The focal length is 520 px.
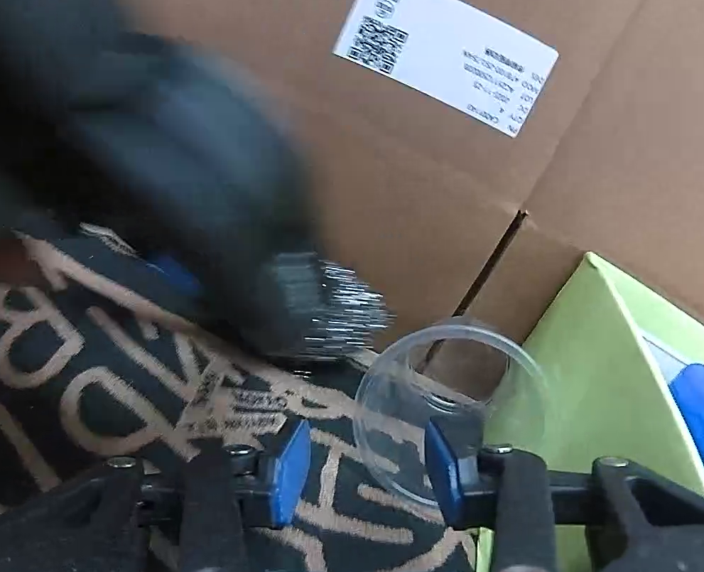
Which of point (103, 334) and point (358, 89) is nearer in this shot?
point (103, 334)

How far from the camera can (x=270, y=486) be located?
0.289 ft

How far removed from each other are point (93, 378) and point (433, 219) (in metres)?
0.15

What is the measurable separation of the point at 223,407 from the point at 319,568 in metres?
0.06

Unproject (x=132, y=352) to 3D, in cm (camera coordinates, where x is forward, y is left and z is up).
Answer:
(17.4, 7.8, -2.3)

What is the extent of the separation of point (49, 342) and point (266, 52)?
13.8 cm

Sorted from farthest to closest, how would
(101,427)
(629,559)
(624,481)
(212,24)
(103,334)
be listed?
(212,24)
(103,334)
(101,427)
(624,481)
(629,559)

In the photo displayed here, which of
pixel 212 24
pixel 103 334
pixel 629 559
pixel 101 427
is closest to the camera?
pixel 629 559

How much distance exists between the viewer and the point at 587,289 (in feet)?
0.64

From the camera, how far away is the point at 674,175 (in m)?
0.19

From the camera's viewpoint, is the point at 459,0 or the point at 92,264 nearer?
the point at 459,0

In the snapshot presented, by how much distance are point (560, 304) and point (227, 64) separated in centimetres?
17.3

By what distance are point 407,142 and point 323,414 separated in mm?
112

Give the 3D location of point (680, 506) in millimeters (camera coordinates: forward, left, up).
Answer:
(67, -53, -35)

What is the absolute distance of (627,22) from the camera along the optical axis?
169 millimetres

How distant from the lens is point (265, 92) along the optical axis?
0.675ft

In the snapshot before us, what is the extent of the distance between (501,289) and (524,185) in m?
0.05

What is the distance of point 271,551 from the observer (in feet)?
0.45

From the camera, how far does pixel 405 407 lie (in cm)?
22.1

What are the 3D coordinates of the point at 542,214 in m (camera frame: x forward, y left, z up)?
(0.213, -0.080, 0.030)

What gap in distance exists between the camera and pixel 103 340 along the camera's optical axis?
0.17 metres

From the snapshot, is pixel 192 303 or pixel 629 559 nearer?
pixel 629 559

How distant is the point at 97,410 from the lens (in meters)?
0.15
